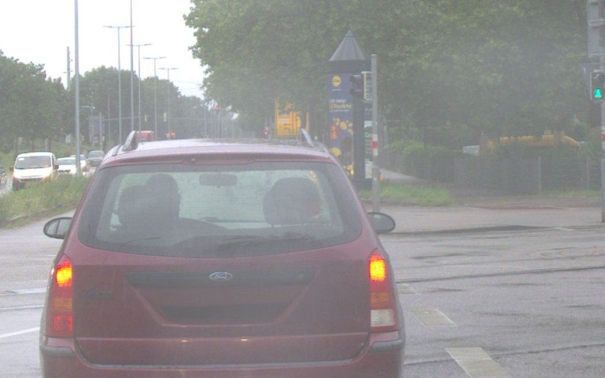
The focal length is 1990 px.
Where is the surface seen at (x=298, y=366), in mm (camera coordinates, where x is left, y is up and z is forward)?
(16, -725, 8195)

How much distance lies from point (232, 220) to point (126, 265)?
0.48 meters

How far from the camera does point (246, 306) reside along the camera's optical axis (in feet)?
27.0

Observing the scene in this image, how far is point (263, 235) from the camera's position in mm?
8285

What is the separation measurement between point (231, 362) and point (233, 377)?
0.20 feet

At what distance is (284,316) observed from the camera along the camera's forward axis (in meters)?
8.18

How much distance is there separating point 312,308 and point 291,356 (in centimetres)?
22

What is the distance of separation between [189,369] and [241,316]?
31 centimetres

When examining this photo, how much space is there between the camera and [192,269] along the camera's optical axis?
323 inches

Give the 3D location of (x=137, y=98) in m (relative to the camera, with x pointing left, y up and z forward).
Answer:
(0.69, 0.37, 8.24)

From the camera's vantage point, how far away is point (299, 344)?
321 inches

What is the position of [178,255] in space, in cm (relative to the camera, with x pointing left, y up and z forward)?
(52, -28, 830)

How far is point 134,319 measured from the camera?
8.17 meters

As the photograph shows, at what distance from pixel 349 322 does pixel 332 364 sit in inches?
7.3

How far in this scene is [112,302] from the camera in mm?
8187

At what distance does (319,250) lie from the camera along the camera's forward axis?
824 centimetres

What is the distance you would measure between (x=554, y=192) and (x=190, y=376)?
62.7 metres

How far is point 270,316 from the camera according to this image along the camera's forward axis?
820cm
